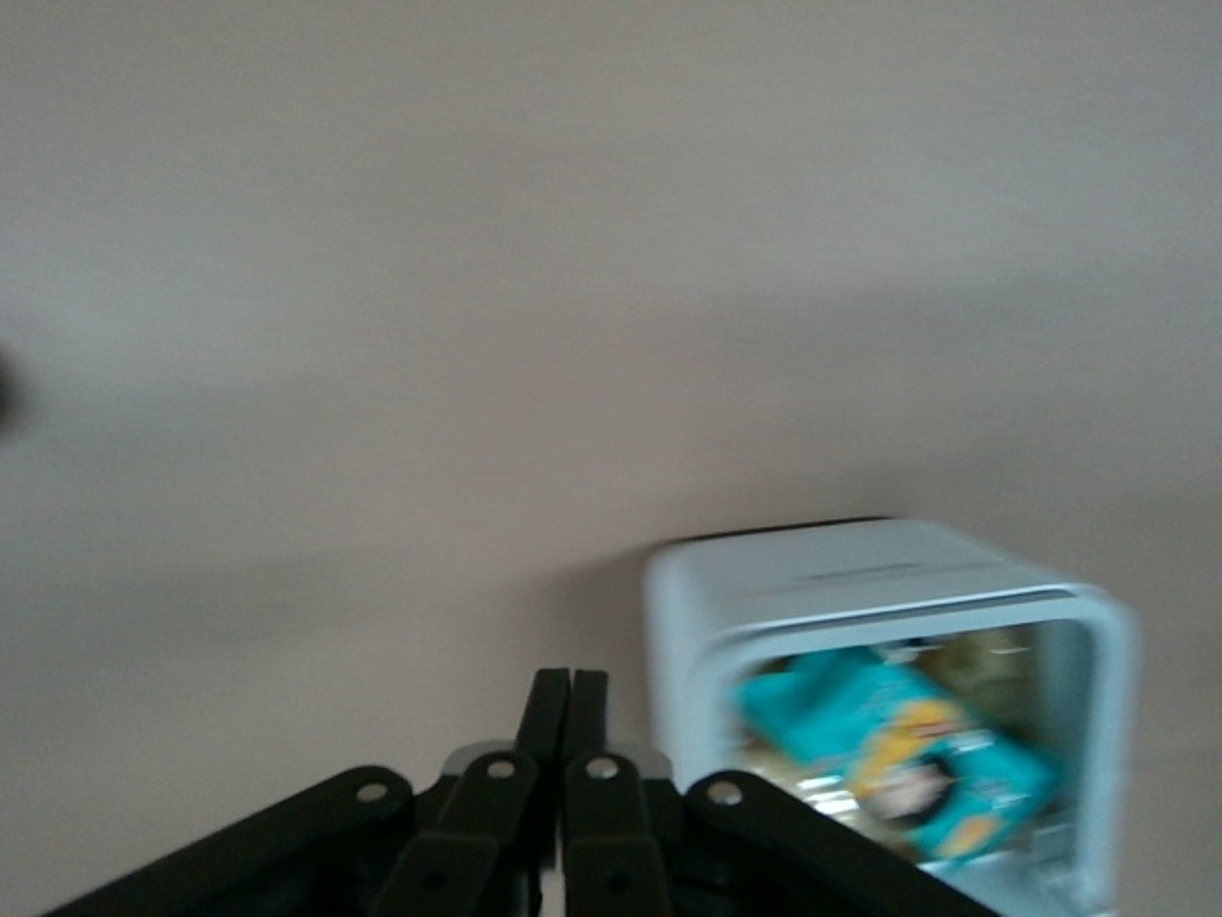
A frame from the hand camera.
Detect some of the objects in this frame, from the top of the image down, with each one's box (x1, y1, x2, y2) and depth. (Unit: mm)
- light blue plastic bin: [645, 520, 1136, 917]; 250 mm
- teal snack bag: [737, 648, 1056, 860]; 248 mm

